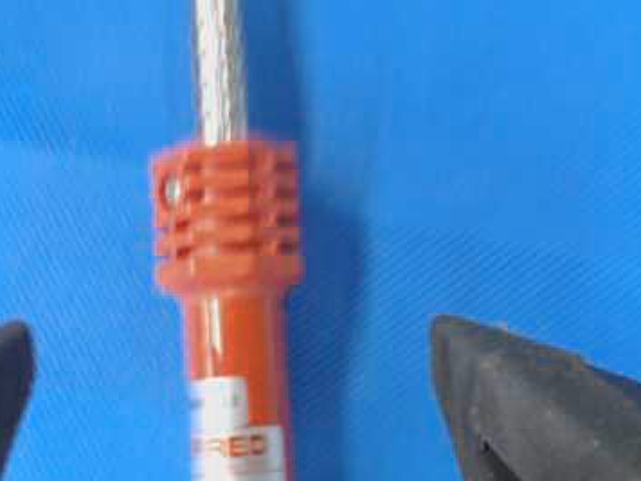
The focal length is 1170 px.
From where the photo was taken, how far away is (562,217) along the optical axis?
19.9 cm

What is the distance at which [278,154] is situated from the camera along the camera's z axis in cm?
18.8

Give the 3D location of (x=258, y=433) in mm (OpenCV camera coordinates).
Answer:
(-10, 30, 181)

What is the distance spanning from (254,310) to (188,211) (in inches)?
0.74

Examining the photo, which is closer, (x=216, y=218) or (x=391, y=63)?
(x=216, y=218)

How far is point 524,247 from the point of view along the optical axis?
199 millimetres

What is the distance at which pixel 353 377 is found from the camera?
19.8cm

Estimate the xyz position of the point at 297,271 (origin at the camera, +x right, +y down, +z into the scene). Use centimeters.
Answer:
(-0.4, 0.5, 18.7)

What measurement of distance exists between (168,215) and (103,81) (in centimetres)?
3.6

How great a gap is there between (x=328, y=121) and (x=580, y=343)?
0.057 metres

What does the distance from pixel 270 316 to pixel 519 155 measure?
0.051m

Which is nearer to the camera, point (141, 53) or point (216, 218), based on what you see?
point (216, 218)

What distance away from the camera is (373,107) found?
0.204m

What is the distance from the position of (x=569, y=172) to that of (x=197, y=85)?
6.4 cm

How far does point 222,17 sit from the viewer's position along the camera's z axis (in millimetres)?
196

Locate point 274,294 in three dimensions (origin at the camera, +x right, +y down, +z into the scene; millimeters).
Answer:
(-7, 9, 185)

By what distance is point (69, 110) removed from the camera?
0.684 feet

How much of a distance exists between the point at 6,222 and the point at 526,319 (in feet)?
0.304

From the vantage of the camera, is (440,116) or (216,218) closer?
(216,218)

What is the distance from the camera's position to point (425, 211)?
0.201 m

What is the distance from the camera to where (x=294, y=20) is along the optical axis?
207 millimetres
